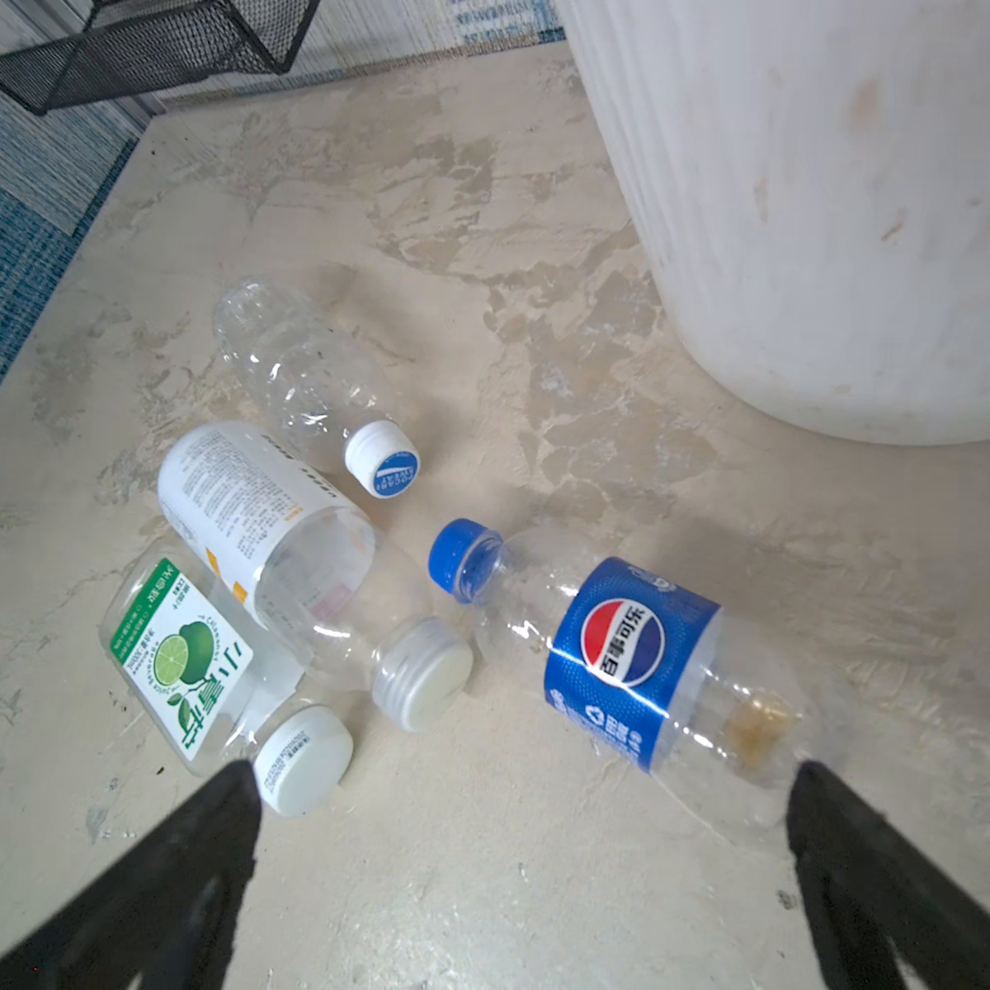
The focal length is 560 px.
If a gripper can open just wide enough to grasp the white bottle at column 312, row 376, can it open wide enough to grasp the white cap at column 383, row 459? yes
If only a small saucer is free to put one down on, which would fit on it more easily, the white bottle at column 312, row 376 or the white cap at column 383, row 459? the white cap
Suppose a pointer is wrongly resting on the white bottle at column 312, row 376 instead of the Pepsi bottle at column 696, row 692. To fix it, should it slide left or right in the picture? right
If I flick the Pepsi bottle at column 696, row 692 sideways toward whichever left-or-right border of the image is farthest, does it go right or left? left
